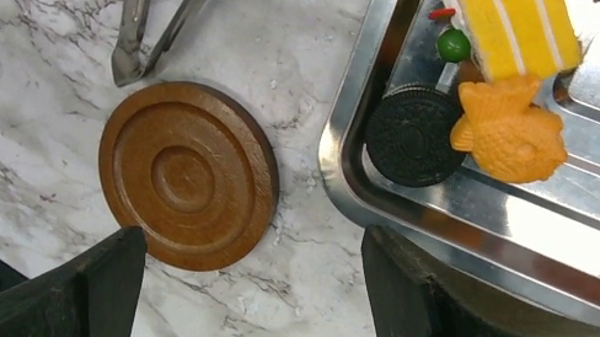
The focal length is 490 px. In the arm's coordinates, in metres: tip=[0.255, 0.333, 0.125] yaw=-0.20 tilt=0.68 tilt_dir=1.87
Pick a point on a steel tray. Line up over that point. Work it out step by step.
Steel tray: pixel (569, 244)
Spot straight below the gripper: (329, 158)
Gap right in the picture ≈ 0.113 m
Gap up in the picture ≈ -0.034 m
Picture right, in the arm's axes = (cos(yaw), sin(yaw)) = (cos(-0.20), sin(-0.20)) = (0.980, -0.199)
Picture up, in the arm's axes = (-sin(yaw), cos(yaw)) = (0.199, 0.980)
Move = gap right · picture right + gap up · picture up = 0.113 · (0.980, -0.199) + (-0.034) · (0.199, 0.980) = (0.104, -0.056) m
New position = tip + move = (0.255, 0.333) + (0.104, -0.056) = (0.359, 0.277) m
Length of the move = √(0.104² + (-0.056)²) = 0.118 m
Lined up before moving (within 0.02 m)? 0.118 ≥ 0.02, so no
